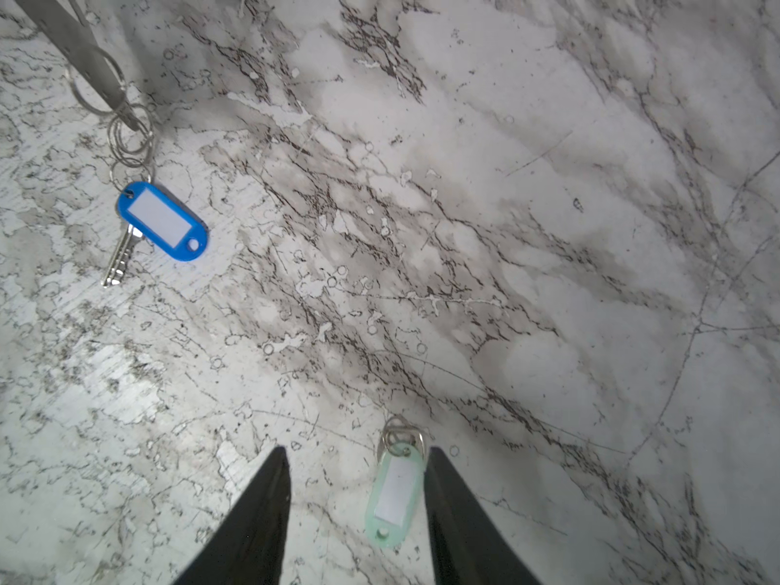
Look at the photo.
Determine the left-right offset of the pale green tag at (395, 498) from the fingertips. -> Right: 0.8in.
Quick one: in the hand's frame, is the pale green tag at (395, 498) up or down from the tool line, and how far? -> Down: 3.3in.
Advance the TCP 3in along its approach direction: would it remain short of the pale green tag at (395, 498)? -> No.
